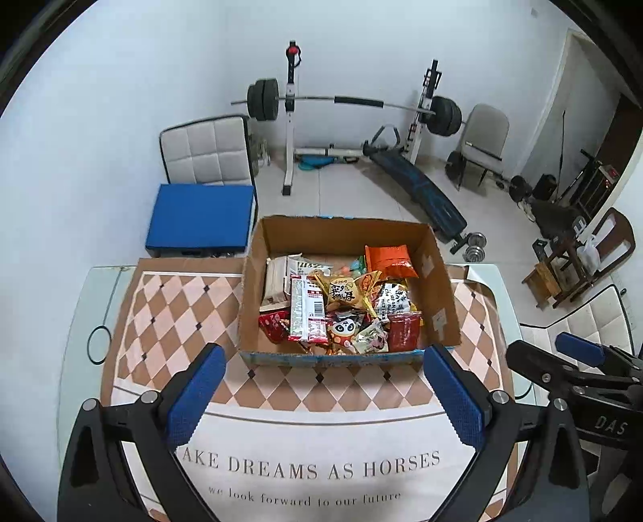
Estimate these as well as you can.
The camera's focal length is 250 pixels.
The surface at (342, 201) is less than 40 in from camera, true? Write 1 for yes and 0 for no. 0
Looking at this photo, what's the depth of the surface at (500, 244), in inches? About 63.5 in from the camera.
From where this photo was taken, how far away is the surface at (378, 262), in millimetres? 444 mm or so.
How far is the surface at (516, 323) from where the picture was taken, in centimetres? 46.3 cm or so.
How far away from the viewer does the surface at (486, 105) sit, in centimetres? 139.3 cm from the camera.
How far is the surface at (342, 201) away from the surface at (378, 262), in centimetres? 139.0 cm or so.
